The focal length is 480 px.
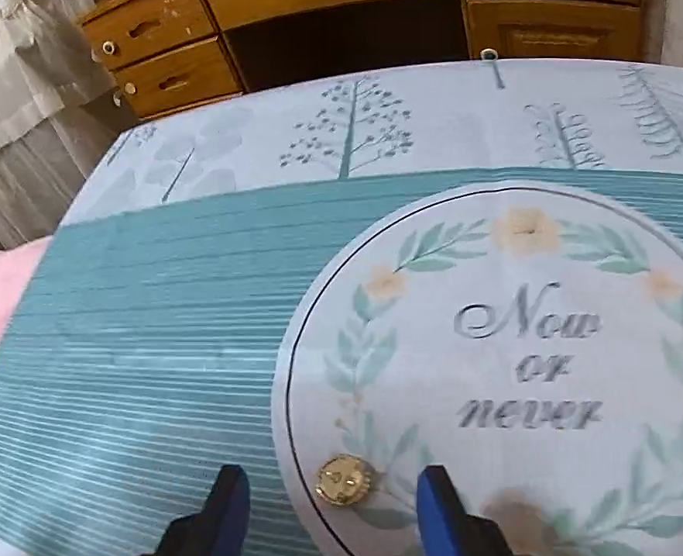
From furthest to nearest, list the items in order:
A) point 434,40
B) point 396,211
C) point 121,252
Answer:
1. point 434,40
2. point 121,252
3. point 396,211

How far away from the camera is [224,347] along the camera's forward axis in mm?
210

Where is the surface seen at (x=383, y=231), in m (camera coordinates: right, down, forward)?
(0.020, -0.023, 0.231)

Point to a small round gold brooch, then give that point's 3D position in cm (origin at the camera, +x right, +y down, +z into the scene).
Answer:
(344, 479), at (0.1, 7.1, 15.6)

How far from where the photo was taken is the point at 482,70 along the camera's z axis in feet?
1.030

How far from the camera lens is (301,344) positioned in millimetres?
201

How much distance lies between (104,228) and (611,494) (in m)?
0.338

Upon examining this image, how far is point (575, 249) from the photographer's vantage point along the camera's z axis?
0.195m

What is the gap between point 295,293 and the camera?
220mm

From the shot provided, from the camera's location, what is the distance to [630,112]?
0.251 metres

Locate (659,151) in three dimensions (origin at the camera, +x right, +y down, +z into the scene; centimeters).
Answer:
(18.2, -8.1, 22.4)

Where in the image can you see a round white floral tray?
[494, 378]

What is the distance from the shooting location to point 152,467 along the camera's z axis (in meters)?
0.180

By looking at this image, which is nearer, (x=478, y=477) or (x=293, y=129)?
(x=478, y=477)

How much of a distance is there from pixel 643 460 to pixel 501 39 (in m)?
0.856

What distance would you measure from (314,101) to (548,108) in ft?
0.545

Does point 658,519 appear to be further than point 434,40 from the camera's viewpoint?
No

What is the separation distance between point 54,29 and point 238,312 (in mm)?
1188

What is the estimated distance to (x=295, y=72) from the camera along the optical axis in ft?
3.661
